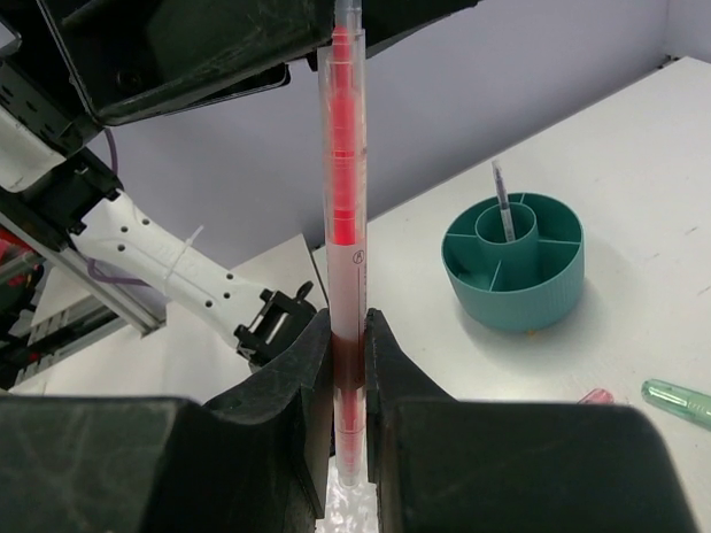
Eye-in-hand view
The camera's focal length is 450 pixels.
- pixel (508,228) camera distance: 479 millimetres
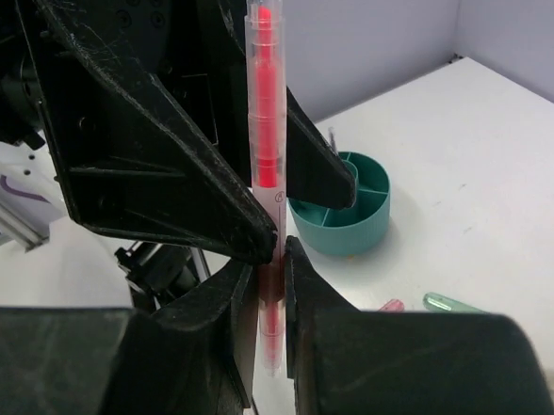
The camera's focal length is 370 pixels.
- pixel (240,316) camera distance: 92 millimetres
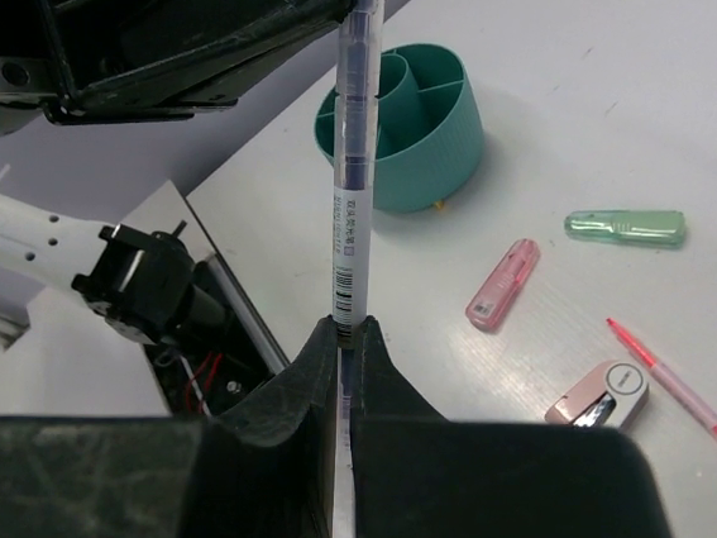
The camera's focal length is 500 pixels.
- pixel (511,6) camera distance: 590 millimetres
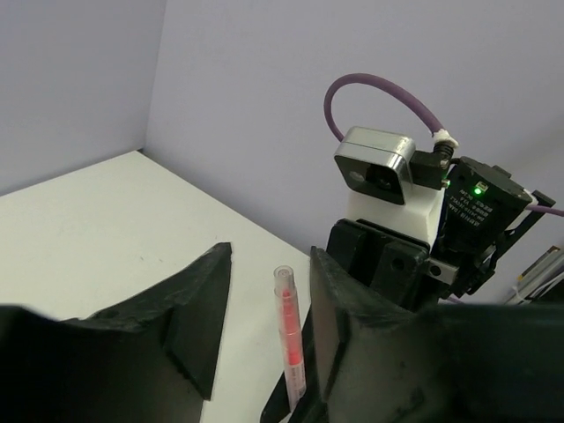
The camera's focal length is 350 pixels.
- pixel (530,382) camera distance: 30 millimetres
